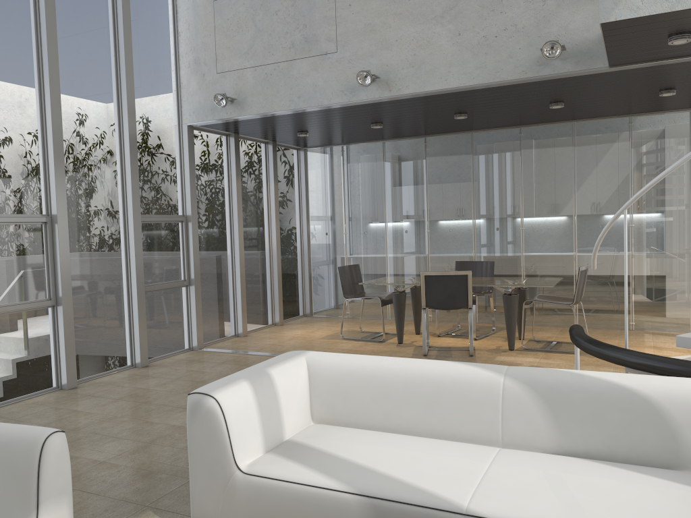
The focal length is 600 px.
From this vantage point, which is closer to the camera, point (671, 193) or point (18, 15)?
point (18, 15)

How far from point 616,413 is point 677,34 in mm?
2984

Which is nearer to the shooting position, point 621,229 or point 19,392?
point 19,392

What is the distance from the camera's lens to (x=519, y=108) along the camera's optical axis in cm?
678

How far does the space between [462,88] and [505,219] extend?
119 inches

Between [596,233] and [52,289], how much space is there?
635cm

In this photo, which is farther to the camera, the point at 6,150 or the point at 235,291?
the point at 235,291

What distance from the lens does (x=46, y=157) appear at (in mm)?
5457

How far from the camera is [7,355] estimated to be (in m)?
5.14

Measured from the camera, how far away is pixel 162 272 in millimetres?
6829

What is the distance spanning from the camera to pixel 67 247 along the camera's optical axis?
556 cm

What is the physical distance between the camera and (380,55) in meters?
5.92

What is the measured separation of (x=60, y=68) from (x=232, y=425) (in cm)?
447

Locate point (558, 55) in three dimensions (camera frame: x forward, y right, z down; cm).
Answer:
(504, 179, -171)

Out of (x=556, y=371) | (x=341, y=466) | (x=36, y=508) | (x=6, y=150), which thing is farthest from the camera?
(x=6, y=150)

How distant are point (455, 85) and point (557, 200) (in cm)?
300

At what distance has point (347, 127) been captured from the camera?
768 cm

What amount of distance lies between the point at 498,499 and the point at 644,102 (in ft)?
19.0

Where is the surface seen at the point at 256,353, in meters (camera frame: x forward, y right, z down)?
(6.88, -1.03, 1.08)

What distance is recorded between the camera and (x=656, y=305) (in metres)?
7.45

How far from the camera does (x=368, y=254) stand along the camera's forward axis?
9.14 metres

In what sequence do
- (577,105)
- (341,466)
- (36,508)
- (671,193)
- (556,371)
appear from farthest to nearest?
1. (671,193)
2. (577,105)
3. (556,371)
4. (341,466)
5. (36,508)

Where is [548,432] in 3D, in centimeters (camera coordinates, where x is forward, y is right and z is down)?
(270, 92, 78)
